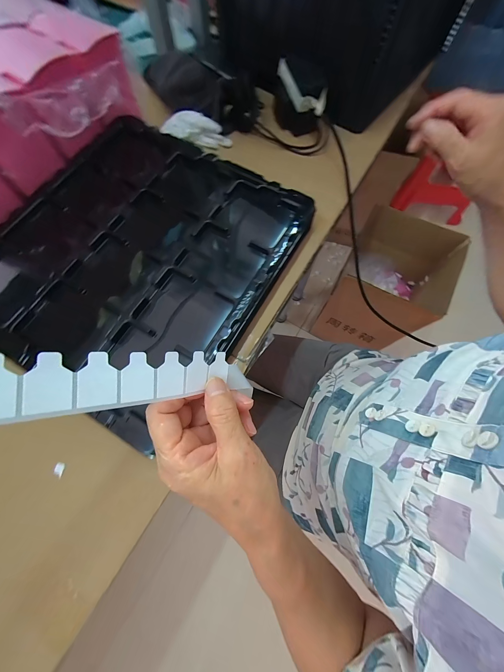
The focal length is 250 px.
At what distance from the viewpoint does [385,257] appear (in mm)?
837

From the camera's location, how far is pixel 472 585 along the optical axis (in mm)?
138

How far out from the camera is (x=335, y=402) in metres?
0.375

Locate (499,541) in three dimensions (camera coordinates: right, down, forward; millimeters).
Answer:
(136, 112, 136)

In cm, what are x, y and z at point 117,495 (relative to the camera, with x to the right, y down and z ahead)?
(-18.5, 21.9, 33.9)

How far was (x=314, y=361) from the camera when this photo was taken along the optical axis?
0.509 m

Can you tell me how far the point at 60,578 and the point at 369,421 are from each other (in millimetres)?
362

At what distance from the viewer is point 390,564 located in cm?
17.4

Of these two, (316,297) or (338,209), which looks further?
(316,297)

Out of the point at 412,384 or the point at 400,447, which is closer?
the point at 400,447

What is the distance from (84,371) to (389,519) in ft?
0.801

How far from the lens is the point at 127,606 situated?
43.69 inches

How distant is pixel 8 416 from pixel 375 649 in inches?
12.14

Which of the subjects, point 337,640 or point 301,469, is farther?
point 301,469

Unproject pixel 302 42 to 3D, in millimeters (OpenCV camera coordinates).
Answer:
(111, -647, 545)

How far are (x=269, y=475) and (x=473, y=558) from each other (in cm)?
12.1

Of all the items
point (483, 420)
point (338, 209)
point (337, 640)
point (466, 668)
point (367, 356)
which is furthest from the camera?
point (367, 356)

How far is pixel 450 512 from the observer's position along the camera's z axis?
0.159 m

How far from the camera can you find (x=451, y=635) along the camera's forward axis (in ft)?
0.441

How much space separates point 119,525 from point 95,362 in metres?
0.295

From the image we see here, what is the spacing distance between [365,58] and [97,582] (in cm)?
107.1

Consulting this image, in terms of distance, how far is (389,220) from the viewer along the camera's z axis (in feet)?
2.299

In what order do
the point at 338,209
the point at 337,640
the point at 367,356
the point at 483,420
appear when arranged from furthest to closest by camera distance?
the point at 367,356
the point at 338,209
the point at 337,640
the point at 483,420
